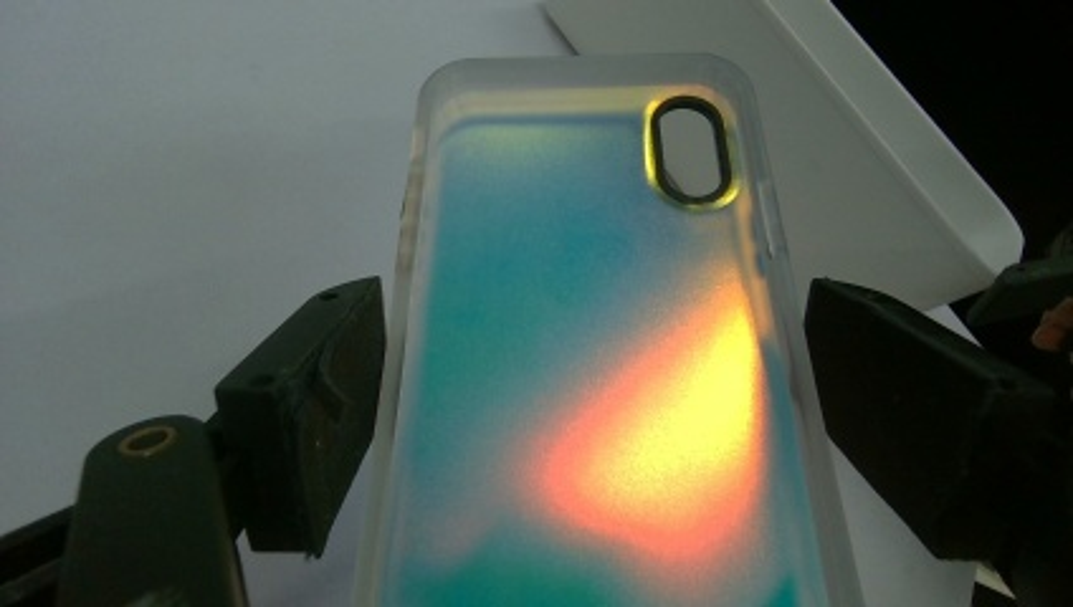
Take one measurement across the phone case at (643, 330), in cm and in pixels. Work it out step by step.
Physical size ≈ 6.6 cm
Endpoints: (390, 329), (800, 331)
Apparent size = √((800 − 390)² + (331 − 329)²) = 410 px
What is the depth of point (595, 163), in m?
0.103
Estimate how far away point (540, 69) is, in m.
0.124
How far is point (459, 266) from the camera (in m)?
0.094
